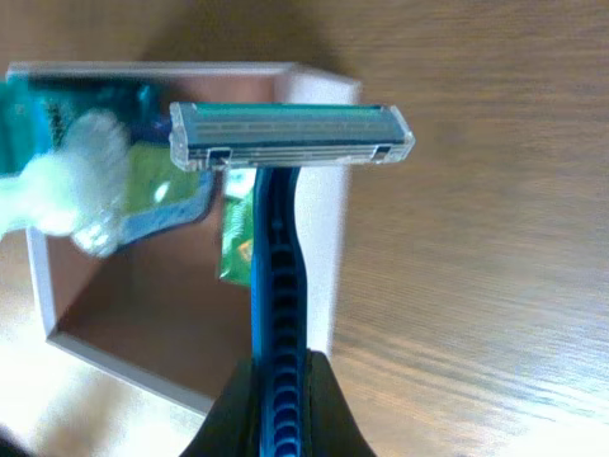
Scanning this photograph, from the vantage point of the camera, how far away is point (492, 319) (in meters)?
0.251

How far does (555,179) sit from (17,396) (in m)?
0.631

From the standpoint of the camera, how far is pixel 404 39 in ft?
0.769

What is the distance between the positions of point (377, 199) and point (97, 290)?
0.234 metres

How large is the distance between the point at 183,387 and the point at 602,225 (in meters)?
0.250

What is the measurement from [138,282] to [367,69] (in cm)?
25.4

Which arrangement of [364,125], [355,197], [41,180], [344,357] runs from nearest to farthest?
1. [364,125]
2. [41,180]
3. [355,197]
4. [344,357]

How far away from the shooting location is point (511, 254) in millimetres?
239

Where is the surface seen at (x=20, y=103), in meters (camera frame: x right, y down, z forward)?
(-0.156, -0.069, 0.212)

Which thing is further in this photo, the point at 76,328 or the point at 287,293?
the point at 76,328

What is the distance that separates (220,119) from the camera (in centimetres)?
6.9

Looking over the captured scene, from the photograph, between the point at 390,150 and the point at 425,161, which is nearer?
the point at 390,150

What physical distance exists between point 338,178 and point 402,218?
0.047 metres

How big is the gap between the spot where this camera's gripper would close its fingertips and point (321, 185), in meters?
0.144

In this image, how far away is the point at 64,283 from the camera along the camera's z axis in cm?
29.6

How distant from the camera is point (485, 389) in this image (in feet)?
0.861

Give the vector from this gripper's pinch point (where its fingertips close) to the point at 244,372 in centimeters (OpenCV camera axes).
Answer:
(-0.4, -0.5, -1.1)

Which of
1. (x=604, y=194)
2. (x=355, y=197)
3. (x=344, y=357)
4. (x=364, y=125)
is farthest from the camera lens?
(x=344, y=357)

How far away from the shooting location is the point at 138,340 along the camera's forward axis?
29.9 centimetres

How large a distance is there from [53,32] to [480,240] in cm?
37.4

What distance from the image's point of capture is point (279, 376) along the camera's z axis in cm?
8.0

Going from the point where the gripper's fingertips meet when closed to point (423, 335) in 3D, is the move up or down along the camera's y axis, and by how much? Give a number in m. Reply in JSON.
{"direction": "down", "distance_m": 0.034}

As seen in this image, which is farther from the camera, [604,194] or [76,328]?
[76,328]

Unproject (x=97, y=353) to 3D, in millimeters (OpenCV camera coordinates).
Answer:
(-146, 88, 278)

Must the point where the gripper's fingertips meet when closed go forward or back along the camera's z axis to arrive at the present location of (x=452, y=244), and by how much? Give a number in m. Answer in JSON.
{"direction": "forward", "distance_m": 0.156}

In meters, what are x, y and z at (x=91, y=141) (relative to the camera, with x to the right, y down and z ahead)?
(-0.112, -0.046, 0.207)

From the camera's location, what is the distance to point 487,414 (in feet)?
0.871
